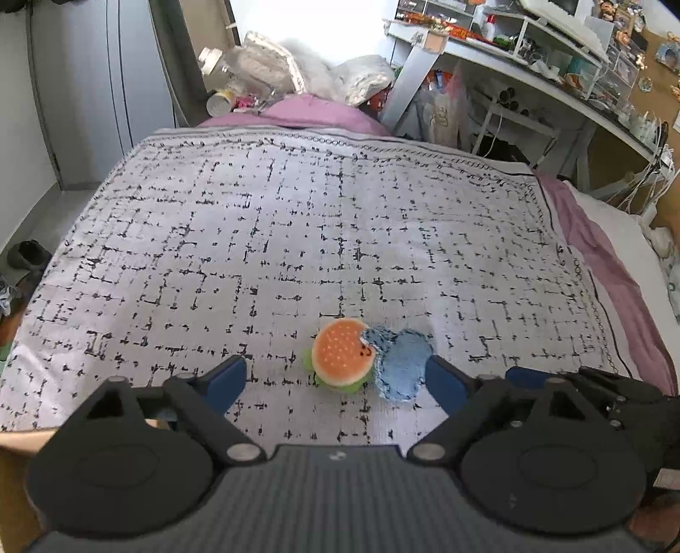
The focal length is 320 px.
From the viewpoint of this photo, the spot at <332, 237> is 360 mm away.
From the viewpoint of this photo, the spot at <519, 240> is 406 mm away.
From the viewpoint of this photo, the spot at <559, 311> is 326 mm away.
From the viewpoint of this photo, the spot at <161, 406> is 80 mm away.
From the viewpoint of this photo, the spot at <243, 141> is 459 mm away.
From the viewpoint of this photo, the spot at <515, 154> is 975 mm away.
